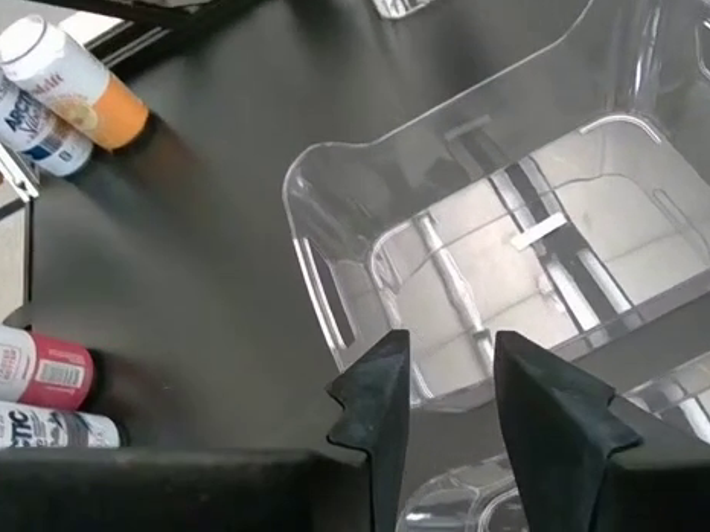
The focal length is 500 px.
Determine whether the orange can is narrower than 5 inches. Reply YES or NO. Answer: YES
